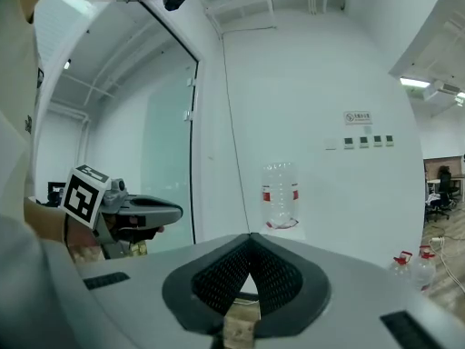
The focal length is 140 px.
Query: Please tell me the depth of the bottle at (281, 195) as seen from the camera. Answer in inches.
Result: 33.3
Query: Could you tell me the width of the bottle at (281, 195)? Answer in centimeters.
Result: 22.9
